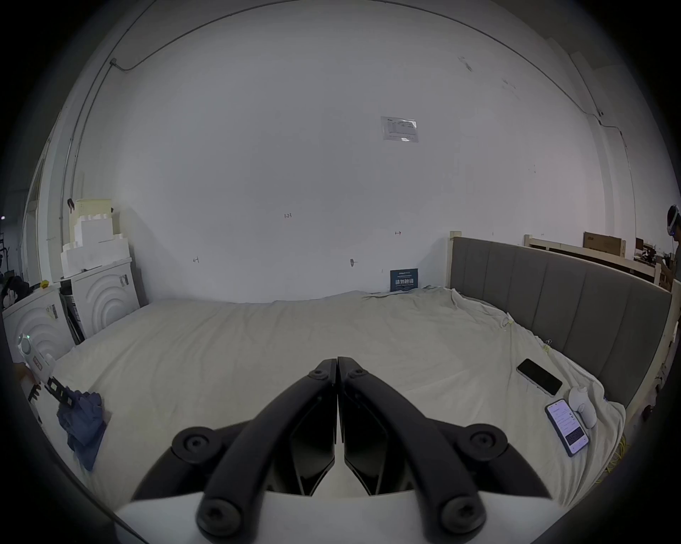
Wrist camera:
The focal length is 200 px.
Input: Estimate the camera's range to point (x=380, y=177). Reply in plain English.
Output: The range from the camera to point (x=380, y=177) is 1029 millimeters.
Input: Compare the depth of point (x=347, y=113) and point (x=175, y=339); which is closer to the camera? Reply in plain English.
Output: Comparing point (x=347, y=113) with point (x=175, y=339), the nearer to the camera is point (x=175, y=339).
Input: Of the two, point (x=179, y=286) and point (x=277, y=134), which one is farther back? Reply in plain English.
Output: In terms of distance to the camera, between point (x=179, y=286) and point (x=277, y=134) the larger belongs to point (x=179, y=286).
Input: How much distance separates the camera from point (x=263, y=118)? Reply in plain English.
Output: The range from the camera to point (x=263, y=118) is 897 millimeters.
